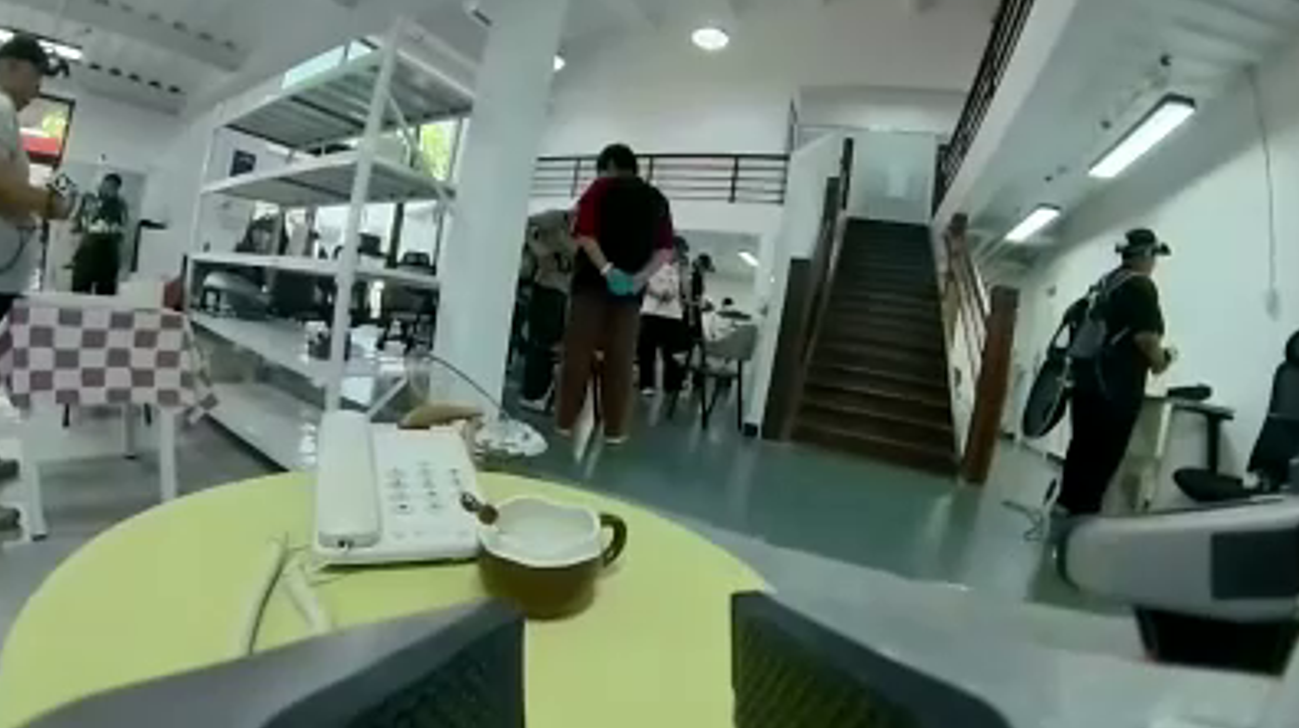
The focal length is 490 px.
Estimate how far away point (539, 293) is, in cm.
321.0
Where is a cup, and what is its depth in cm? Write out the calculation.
Position in the image: (546, 552)
Opposite edges: (552, 503), (552, 618)
Apparent span = 618 - 503 = 115 px
Real span ≈ 8.7 cm
Distance = focal length × real span / apparent span = 490 × 8.7 / 115 = 37.1 cm
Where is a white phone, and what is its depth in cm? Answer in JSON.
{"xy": [391, 490], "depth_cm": 42.1}
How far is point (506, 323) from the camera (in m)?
2.117
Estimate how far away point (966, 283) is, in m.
3.654
